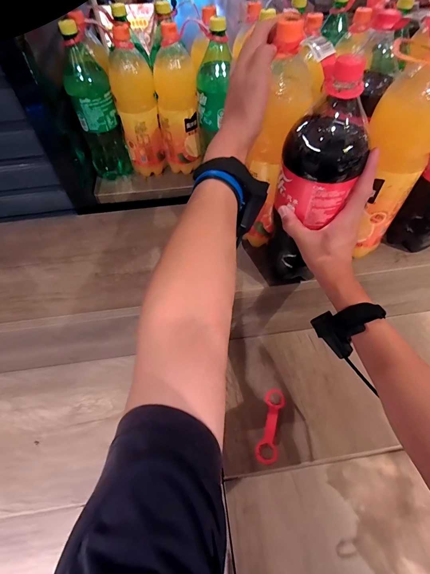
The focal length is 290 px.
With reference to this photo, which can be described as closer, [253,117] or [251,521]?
[253,117]

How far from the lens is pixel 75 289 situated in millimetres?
541

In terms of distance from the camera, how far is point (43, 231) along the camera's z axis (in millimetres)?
639

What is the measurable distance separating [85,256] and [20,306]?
146 mm

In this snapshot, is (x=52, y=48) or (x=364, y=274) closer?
(x=364, y=274)

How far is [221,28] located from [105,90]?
0.248 meters

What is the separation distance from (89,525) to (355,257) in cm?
55.6

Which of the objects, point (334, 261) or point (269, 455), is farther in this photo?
point (269, 455)

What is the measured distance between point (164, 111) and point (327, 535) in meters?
0.986

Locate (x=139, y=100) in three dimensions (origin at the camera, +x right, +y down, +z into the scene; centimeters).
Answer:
(-15.7, -38.7, 60.8)

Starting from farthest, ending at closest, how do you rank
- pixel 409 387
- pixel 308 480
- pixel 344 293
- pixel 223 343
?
pixel 308 480 > pixel 344 293 > pixel 409 387 > pixel 223 343

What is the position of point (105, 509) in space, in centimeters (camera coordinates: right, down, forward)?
(-6.0, 12.3, 16.1)

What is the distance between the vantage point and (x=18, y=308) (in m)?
0.516

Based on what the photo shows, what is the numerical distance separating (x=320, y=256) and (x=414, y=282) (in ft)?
1.122

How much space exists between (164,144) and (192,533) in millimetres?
720

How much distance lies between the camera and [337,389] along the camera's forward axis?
625mm

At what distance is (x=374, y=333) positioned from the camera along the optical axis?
0.373 metres

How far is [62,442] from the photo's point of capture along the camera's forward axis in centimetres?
57.8

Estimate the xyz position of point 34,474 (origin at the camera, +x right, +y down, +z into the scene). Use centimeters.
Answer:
(-33.6, 34.8, 54.4)

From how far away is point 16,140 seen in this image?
21.48 inches

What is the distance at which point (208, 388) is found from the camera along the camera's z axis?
0.205 meters

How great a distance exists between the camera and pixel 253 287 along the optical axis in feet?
1.764

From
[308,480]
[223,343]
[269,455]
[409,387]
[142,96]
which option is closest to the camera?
[223,343]
